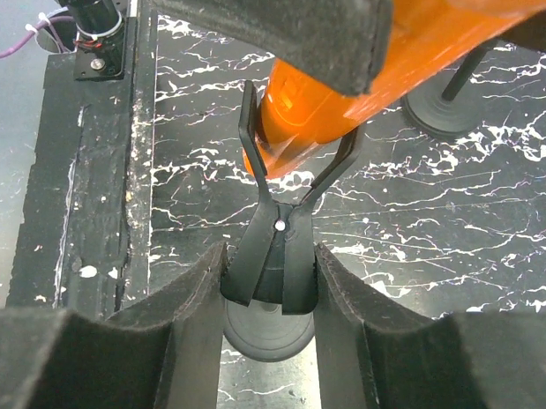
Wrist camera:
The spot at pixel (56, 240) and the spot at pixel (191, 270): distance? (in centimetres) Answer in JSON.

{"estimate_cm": 37.1}

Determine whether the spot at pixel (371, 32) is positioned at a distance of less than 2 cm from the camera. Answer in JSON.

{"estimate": false}

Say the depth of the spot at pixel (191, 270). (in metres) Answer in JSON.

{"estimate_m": 0.110}

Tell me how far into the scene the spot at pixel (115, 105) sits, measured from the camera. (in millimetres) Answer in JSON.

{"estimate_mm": 482}

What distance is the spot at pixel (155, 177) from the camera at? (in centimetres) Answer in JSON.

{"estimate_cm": 43.6}

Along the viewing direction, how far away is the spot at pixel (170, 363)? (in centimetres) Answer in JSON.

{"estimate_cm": 6.2}

